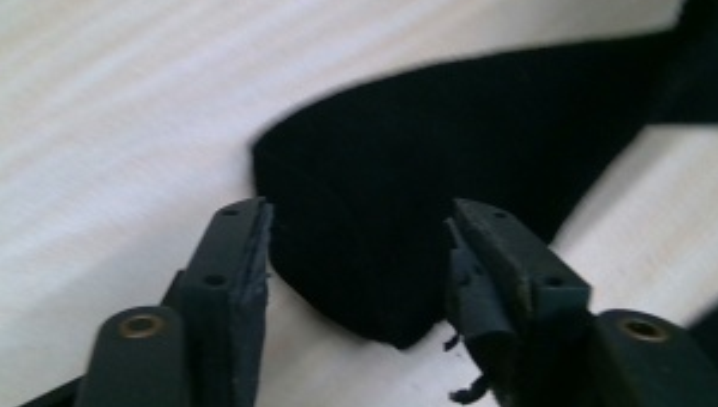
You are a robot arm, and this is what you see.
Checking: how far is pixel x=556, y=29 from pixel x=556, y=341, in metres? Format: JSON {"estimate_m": 0.155}
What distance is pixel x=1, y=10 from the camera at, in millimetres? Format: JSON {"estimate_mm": 145}
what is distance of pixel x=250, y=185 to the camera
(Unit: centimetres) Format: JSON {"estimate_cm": 14.5}
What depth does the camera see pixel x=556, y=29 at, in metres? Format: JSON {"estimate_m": 0.199}
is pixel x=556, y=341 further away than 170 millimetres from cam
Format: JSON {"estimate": false}
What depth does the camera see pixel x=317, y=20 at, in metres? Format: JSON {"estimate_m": 0.173}
